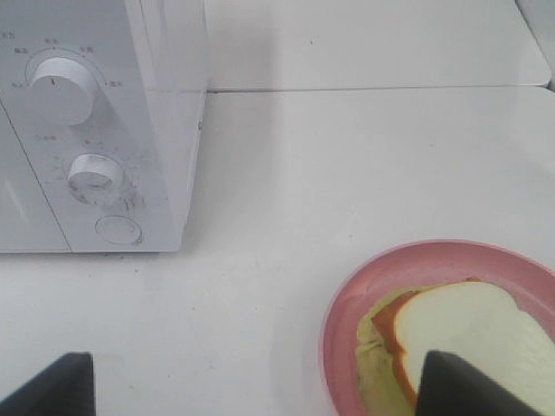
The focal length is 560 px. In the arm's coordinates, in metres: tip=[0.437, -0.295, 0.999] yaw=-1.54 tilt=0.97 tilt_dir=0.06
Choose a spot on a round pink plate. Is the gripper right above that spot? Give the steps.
Round pink plate: pixel (369, 291)
Going straight down, the gripper lands: below the picture
Gap right in the picture ≈ 0.085 m
Gap up in the picture ≈ 0.179 m
Picture right, in the arm's axes = (cos(yaw), sin(yaw)) = (cos(-1.54), sin(-1.54)) = (0.031, -1.000)
Picture up, in the arm's axes = (-sin(yaw), cos(yaw)) = (1.000, 0.031)
Move = gap right * picture right + gap up * picture up = 0.085 * (0.031, -1.000) + 0.179 * (1.000, 0.031) = (0.182, -0.079) m
Target = tip + move = (0.437, -0.295) + (0.182, -0.079) = (0.619, -0.374) m
Length of the move = sqrt(0.182^2 + (-0.079)^2) = 0.198 m
Lined up (within 0.02 m)? 0.198 >= 0.02, so no
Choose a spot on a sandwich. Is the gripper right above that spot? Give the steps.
Sandwich: pixel (459, 337)
Going straight down, the gripper lands: below the picture
Gap right in the picture ≈ 0.129 m
Gap up in the picture ≈ 0.118 m
Picture right, in the arm's axes = (cos(yaw), sin(yaw)) = (cos(-1.54), sin(-1.54)) = (0.031, -1.000)
Picture up, in the arm's axes = (-sin(yaw), cos(yaw)) = (1.000, 0.031)
Move = gap right * picture right + gap up * picture up = 0.129 * (0.031, -1.000) + 0.118 * (1.000, 0.031) = (0.122, -0.125) m
Target = tip + move = (0.437, -0.295) + (0.122, -0.125) = (0.559, -0.420) m
Length of the move = sqrt(0.122^2 + (-0.125)^2) = 0.175 m
Lined up (within 0.02 m)? 0.175 >= 0.02, so no
